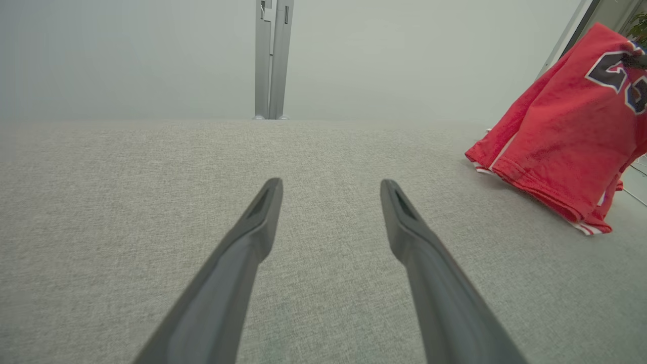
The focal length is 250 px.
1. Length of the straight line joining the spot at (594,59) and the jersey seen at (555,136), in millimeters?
Looks like 91 millimeters.
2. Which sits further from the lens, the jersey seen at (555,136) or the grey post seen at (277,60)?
The grey post is more distant.
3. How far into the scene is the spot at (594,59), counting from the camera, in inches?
10.0 inches, roughly.
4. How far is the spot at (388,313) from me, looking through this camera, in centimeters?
It's roughly 15.9 centimeters from the lens.
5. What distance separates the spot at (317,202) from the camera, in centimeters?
I'd say 22.8 centimeters.
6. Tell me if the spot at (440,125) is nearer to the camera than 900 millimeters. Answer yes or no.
yes
